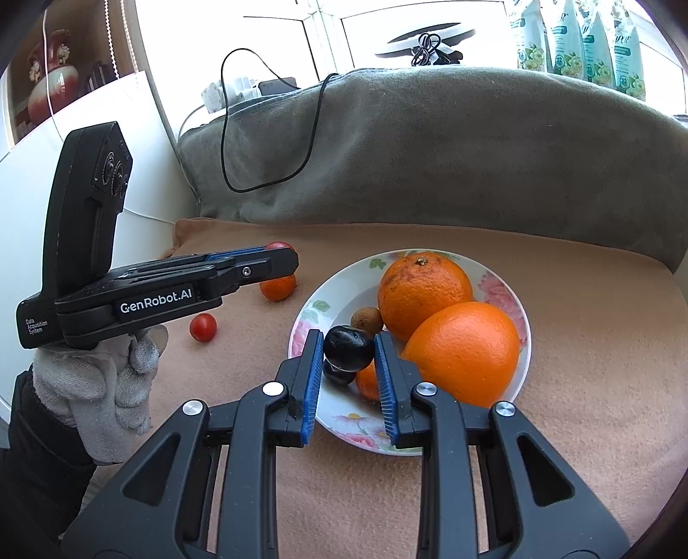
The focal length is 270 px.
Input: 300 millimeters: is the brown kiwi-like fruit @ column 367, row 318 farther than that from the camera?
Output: no
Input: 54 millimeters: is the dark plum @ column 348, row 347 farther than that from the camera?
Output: yes
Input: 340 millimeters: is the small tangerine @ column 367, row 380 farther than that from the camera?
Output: no
